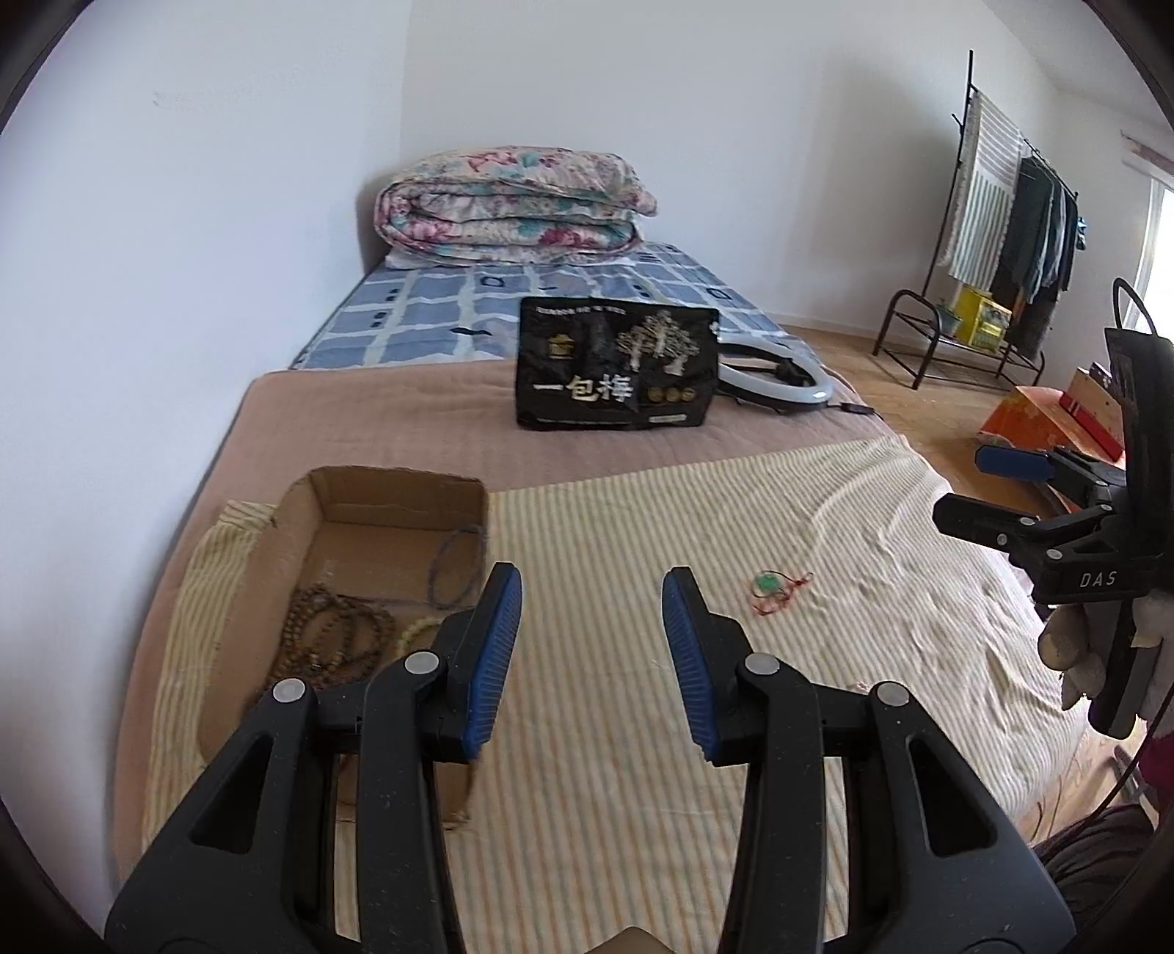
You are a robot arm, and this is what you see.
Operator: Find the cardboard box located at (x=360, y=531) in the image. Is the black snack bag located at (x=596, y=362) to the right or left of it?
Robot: right
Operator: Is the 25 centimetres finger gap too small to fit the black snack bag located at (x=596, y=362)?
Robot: no
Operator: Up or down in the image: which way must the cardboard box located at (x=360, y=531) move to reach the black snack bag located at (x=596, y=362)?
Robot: up
